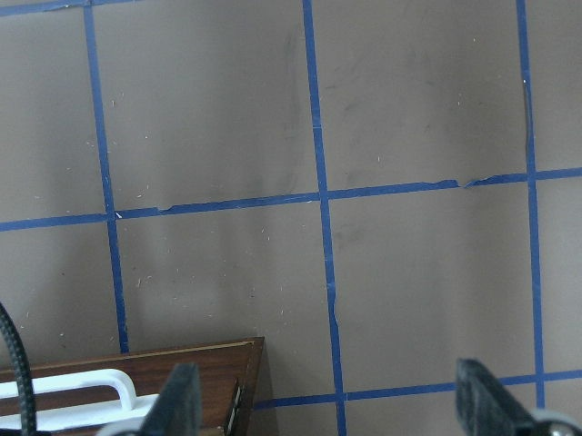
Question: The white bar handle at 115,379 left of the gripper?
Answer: Yes

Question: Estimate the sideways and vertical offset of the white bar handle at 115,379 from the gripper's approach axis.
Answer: Left by 167 mm; down by 102 mm

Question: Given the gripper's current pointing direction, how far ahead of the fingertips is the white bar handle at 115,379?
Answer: 194 mm

